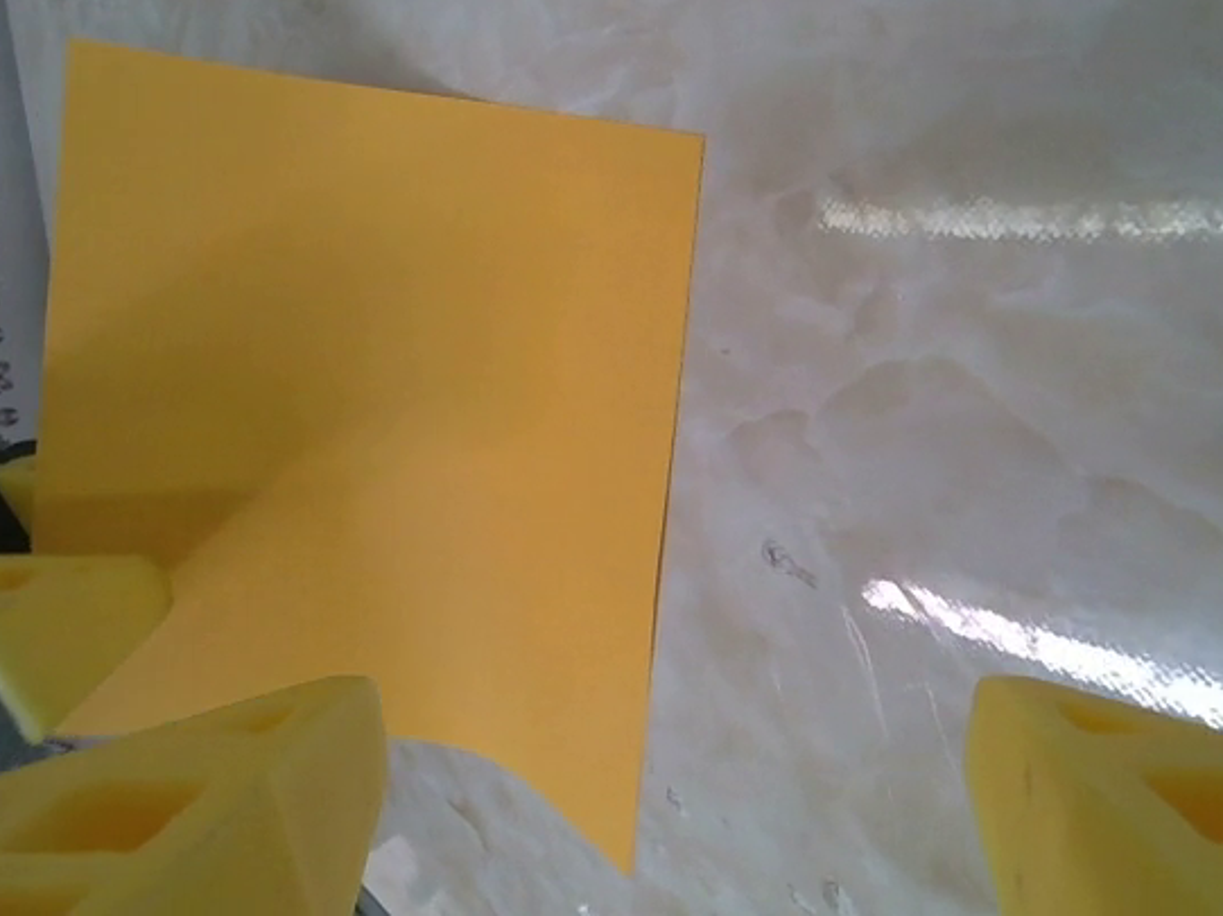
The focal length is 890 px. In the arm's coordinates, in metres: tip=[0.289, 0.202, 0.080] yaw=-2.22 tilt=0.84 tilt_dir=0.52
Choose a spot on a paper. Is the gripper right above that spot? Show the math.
Paper: pixel (362, 367)
Going straight down, the gripper lands at: (987, 553)
Offset right in the picture ≈ -0.153 m
Offset up in the picture ≈ 0.018 m
Picture right, in the arm's axes = (cos(yaw), sin(yaw)) = (cos(-2.22), sin(-2.22)) = (-0.605, -0.797)
Picture up, in the arm's axes = (-sin(yaw), cos(yaw)) = (0.797, -0.605)
Move = offset right × picture right + offset up × picture up = -0.153 × (-0.605, -0.797) + 0.018 × (0.797, -0.605) = (0.107, 0.111) m
New position = tip + move = (0.289, 0.202) + (0.107, 0.111) = (0.396, 0.313) m
Length of the move = √(0.107² + 0.111²) = 0.154 m
Lined up (within 0.02 m)? 0.154 ≥ 0.02, so no
